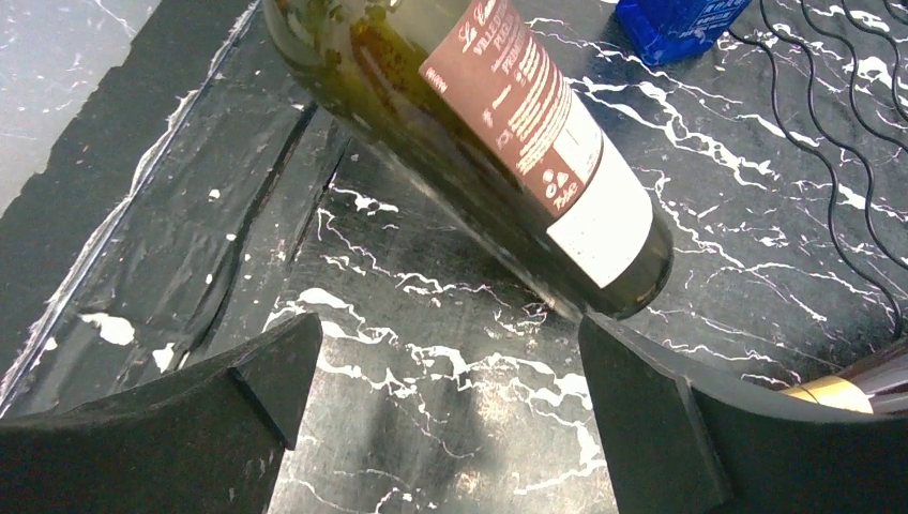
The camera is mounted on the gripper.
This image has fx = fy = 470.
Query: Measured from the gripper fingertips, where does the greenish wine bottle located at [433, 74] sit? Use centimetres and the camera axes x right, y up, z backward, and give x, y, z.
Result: (-0.5, 7.7, 0.7)
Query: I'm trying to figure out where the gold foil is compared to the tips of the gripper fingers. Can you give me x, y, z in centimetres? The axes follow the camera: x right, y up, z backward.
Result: (18.7, -4.5, -7.7)
